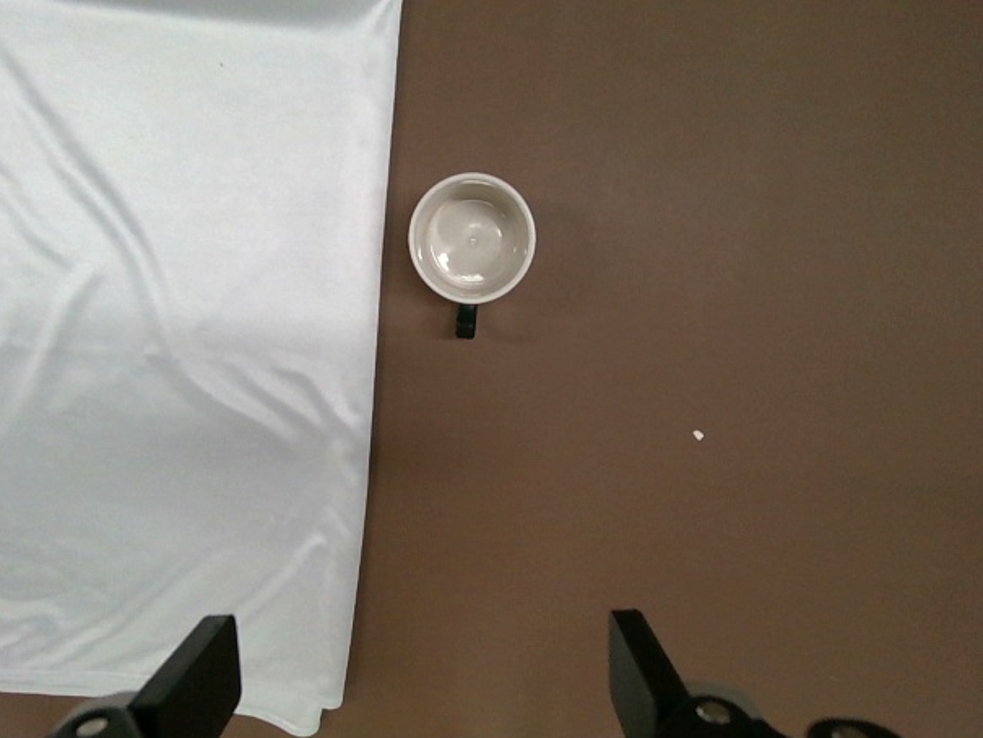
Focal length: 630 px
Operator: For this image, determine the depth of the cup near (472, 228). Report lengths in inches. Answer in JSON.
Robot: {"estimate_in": 21.5}
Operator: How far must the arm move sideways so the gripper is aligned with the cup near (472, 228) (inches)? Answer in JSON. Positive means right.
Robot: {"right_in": 0.8}
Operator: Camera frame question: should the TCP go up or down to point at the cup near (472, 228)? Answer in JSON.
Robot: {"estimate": "up"}
